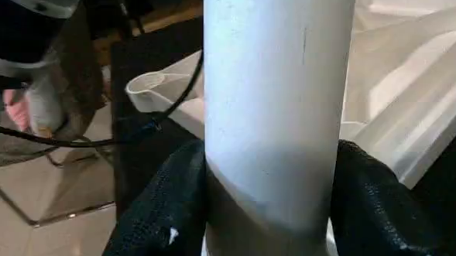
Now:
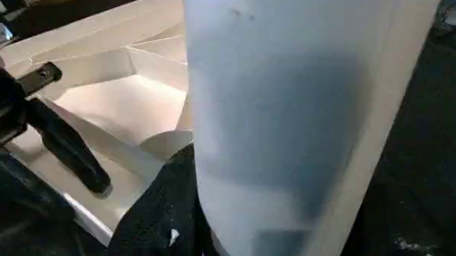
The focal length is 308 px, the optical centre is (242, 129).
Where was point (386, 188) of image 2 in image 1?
on the gripper
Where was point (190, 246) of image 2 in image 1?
on the gripper
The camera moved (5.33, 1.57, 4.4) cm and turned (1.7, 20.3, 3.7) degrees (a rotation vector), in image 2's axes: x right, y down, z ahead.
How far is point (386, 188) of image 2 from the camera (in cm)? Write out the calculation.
Same point in image 1: it moves with the camera, so can't triangulate
Depth by eye: about 7.3 cm
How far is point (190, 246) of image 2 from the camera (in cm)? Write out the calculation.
Same point in image 1: it moves with the camera, so can't triangulate
Depth by eye: about 6.5 cm
